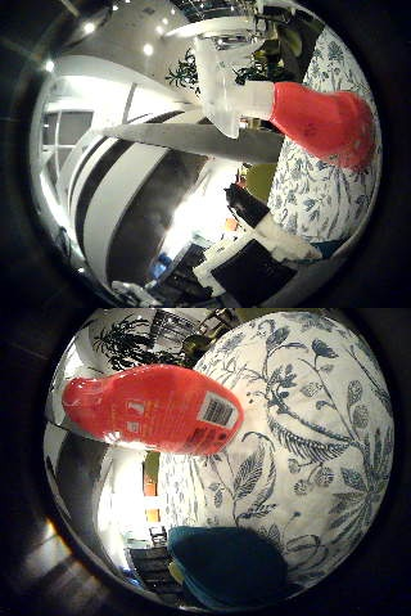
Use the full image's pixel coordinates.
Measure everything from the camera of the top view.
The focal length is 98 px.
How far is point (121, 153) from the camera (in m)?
2.714
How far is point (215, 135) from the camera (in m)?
1.594
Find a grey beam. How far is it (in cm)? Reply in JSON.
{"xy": [180, 135], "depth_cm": 181.5}
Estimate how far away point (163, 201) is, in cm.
206.9
